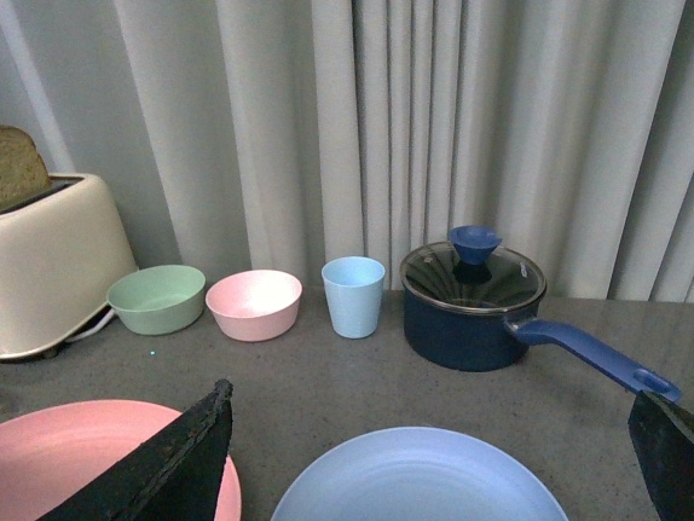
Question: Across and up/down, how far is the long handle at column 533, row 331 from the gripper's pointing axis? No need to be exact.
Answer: Go 13 cm right and 20 cm down.

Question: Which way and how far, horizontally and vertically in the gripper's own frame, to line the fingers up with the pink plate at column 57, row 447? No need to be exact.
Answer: The gripper should go 29 cm left and 25 cm down.

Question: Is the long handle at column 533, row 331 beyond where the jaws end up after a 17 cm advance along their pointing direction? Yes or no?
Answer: Yes.

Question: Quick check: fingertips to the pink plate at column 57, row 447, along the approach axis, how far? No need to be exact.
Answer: Roughly 21 cm ahead of the tips.

